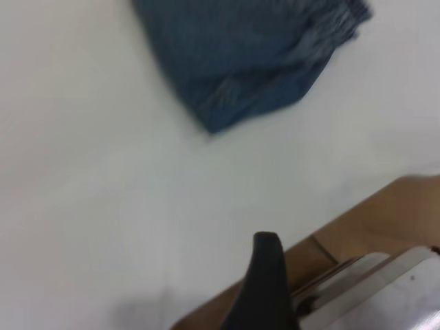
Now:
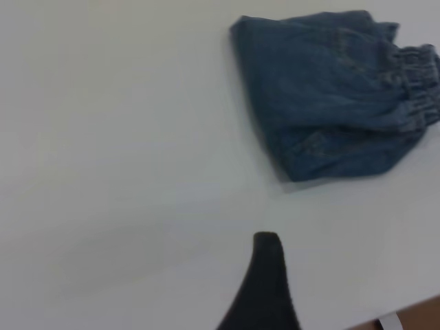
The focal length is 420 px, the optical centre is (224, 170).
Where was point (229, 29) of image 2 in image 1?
out of view
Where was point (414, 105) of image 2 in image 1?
[319, 33]
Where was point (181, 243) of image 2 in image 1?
[114, 220]
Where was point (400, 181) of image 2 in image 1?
[313, 107]
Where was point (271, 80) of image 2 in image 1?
[171, 23]
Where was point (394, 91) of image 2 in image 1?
[299, 16]
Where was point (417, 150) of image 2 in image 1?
[327, 69]
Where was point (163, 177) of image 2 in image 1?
[80, 155]
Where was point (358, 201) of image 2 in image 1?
[276, 137]
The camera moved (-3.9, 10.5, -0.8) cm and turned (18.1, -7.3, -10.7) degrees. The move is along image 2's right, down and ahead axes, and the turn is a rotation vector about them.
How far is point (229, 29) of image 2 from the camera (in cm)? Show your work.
Match in image 1: out of view, so can't triangulate
Depth ≈ 63.9 cm
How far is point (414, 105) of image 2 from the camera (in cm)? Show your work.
Match in image 1: (319, 33)
Lens distortion: small
With the camera's turn undone = (319, 33) rotated by (-18.1, 7.3, 10.7) degrees = (383, 192)
Shift in y = 192 - 105 = 87 px
Pixels from centre = 192 - 170 = 22 px
Depth = (focal length * move down - pixels from centre * move ahead) / shift = (420 * 10.5 - 22 * (-0.8)) / 87 = (4410 - (-17.6)) / 87 = 4427.6 / 87 = 50.9 cm
